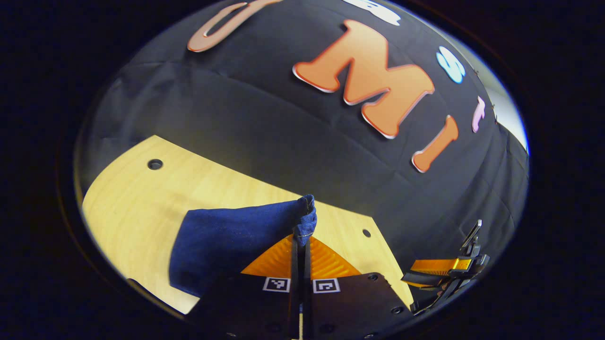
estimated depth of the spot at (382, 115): 36.2 cm.
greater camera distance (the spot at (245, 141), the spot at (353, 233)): The spot at (353, 233).
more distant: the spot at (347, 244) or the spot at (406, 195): The spot at (406, 195).
